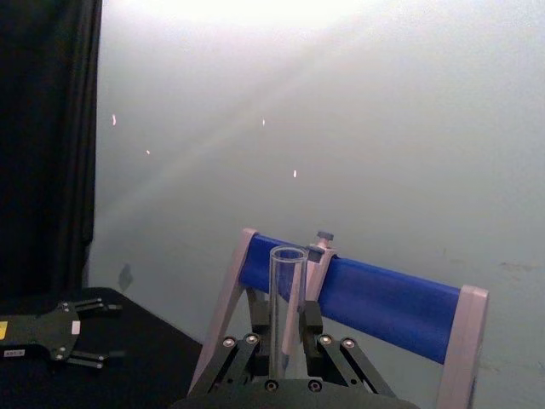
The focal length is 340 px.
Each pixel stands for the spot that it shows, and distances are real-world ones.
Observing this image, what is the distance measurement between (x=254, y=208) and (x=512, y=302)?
0.392 meters

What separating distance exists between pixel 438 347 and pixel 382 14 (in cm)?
42.7

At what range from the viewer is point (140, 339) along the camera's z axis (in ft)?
2.171

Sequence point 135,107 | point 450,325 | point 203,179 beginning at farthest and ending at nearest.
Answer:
point 135,107
point 203,179
point 450,325

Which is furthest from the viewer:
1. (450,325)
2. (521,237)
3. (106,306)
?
(106,306)

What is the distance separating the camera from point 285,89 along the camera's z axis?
56.4 cm

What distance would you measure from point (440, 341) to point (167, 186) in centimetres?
62.8

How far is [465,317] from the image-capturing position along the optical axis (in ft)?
0.947

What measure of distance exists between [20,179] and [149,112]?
1.307 feet

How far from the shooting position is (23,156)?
872 mm

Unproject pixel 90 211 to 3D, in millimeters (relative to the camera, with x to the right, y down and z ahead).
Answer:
(-526, 21, 976)

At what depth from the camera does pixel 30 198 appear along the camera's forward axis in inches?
35.23

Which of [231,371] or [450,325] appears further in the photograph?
[450,325]

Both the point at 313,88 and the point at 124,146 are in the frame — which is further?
the point at 124,146

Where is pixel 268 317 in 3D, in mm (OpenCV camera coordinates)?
(-1, 49, 146)

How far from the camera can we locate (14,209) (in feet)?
2.853

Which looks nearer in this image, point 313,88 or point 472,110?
point 472,110

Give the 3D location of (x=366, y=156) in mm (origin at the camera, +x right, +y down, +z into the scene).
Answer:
(136, -68, 474)

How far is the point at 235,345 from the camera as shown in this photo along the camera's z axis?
134mm

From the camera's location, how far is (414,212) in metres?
0.433

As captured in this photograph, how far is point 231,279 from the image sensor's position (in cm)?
45.1

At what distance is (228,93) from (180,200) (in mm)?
251

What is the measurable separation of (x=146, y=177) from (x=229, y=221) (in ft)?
0.985
